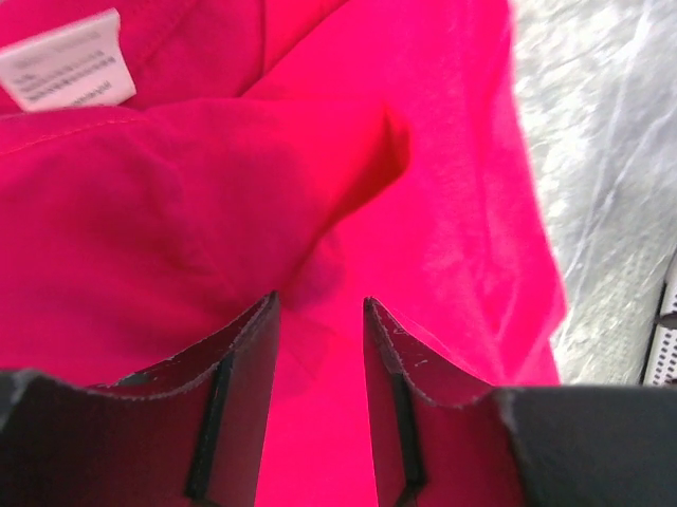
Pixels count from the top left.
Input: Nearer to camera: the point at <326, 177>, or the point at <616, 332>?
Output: point at <326, 177>
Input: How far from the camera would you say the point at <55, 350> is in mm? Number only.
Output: 111
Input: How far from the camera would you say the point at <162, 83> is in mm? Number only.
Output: 117
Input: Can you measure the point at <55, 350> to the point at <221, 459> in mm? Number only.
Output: 65
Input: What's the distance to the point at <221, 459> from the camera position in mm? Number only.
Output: 78
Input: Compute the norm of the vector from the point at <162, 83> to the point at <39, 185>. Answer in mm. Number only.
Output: 44
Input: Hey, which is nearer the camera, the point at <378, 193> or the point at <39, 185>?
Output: point at <39, 185>
